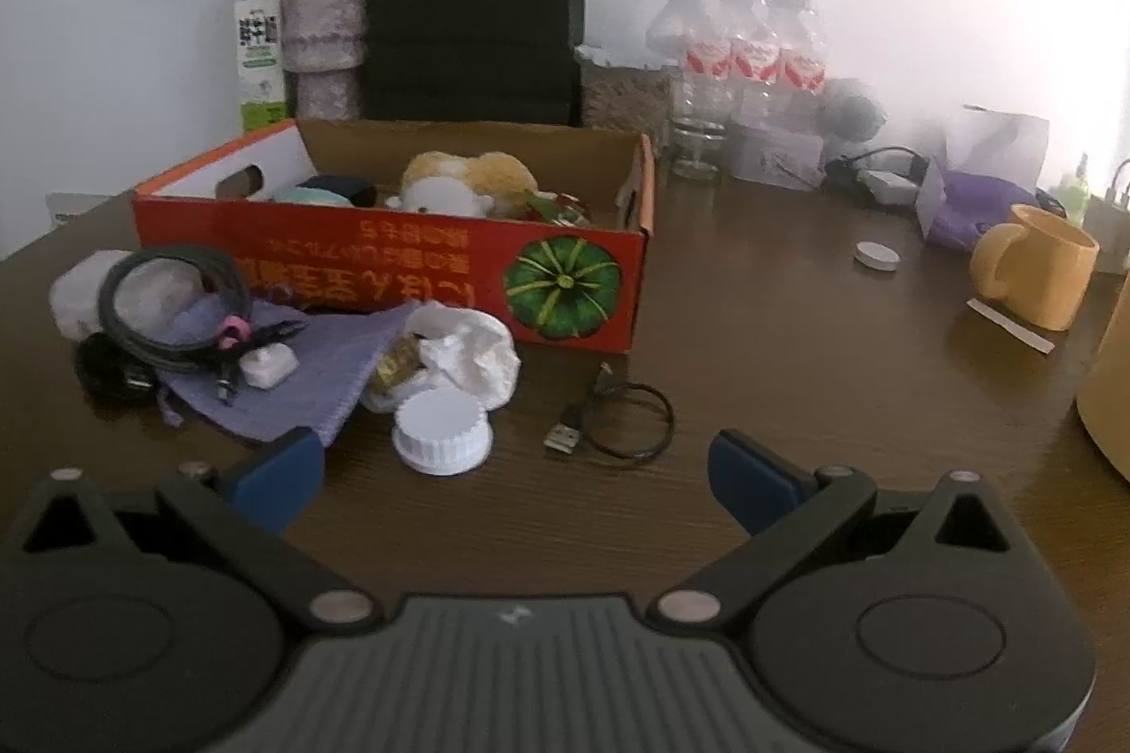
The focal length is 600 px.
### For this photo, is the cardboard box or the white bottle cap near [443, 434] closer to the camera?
The white bottle cap.

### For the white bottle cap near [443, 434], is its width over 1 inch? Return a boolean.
True

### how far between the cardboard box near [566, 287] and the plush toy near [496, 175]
6.4 inches.

